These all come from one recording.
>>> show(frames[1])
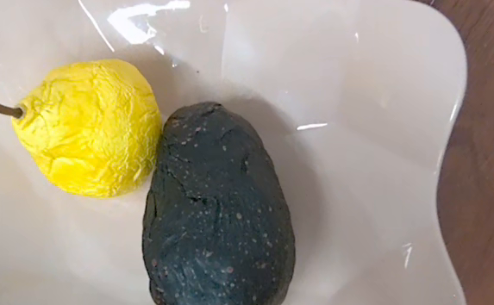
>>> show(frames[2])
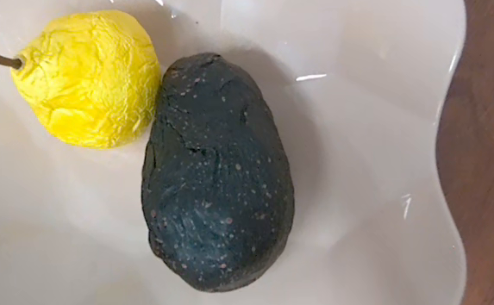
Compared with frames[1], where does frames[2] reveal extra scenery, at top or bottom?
bottom
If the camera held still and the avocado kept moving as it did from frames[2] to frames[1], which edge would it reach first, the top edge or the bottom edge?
the bottom edge
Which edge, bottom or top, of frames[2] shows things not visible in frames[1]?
bottom
